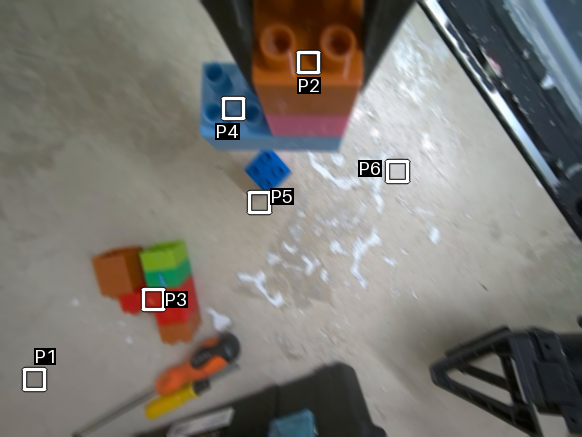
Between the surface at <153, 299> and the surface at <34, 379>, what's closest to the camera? the surface at <153, 299>
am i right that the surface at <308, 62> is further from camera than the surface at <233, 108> no
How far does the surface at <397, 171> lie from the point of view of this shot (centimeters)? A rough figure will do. 26 centimetres
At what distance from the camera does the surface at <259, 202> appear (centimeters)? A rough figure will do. 28 centimetres
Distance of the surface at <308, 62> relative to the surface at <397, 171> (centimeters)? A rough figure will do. 23 centimetres
